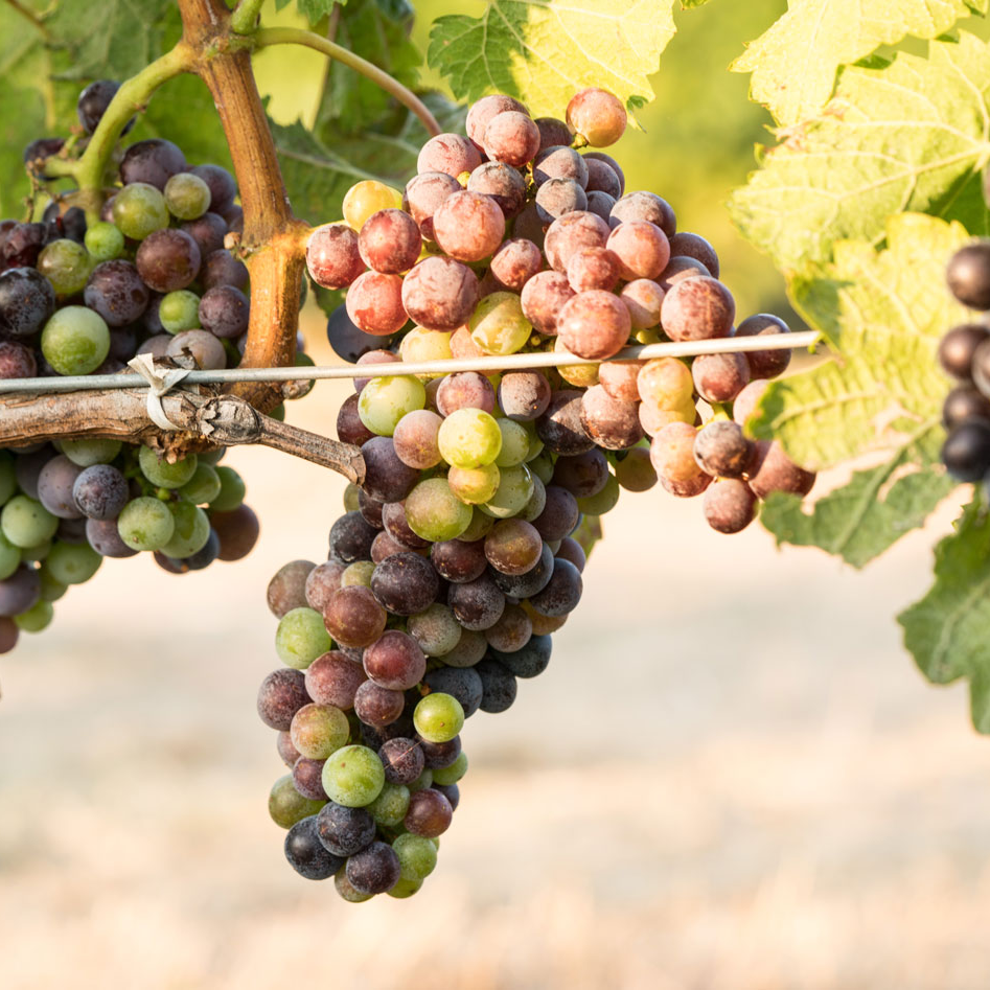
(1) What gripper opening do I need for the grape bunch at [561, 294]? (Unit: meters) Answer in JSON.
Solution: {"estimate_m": 0.120}
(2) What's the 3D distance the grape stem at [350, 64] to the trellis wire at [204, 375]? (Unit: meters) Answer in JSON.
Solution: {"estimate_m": 0.096}
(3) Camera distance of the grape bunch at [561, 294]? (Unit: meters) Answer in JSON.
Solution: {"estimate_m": 0.398}
